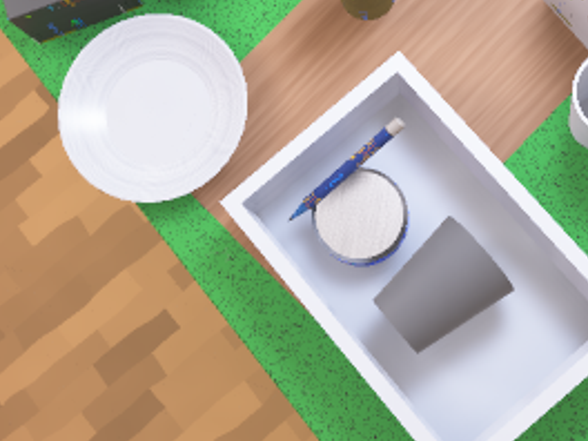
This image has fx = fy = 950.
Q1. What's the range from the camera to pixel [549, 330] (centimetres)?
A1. roughly 82.7 centimeters

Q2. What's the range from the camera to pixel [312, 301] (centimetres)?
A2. roughly 78.7 centimeters

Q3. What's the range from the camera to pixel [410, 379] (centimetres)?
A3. roughly 83.8 centimeters

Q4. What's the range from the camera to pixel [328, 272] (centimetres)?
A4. roughly 86.0 centimeters

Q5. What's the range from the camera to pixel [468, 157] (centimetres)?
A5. roughly 80.9 centimeters

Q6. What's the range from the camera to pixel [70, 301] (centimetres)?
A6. roughly 165.5 centimeters

